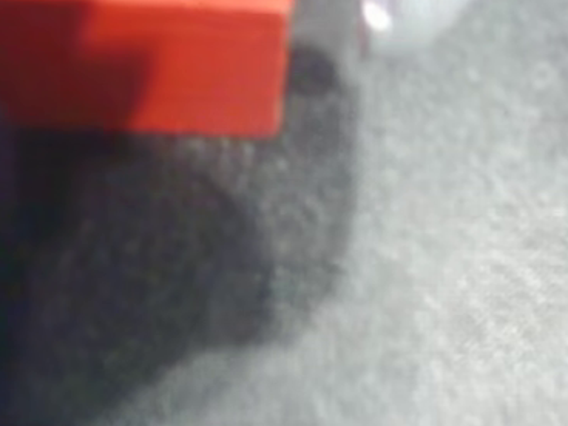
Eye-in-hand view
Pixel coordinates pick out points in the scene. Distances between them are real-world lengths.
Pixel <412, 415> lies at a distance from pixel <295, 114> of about 35 mm.
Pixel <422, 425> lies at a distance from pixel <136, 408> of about 30 mm.
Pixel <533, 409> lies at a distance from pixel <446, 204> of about 24 mm.
